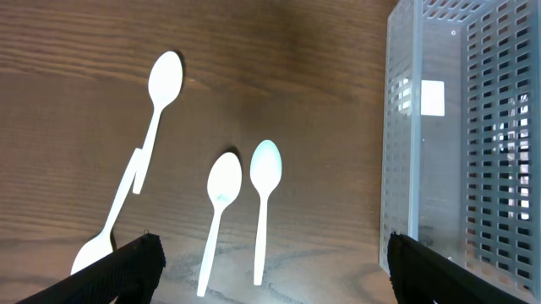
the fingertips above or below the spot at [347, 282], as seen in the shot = above
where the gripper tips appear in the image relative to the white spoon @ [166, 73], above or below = below
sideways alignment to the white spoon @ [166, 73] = left by 12.4 centimetres
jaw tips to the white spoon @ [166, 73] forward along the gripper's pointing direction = 25.8 centimetres
